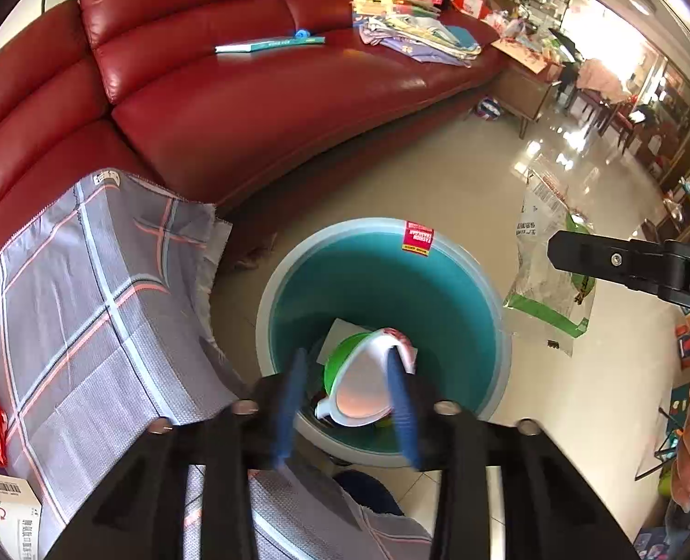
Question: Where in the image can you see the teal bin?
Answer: (462, 271)

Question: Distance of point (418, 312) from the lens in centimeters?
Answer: Its depth is about 37.8 cm.

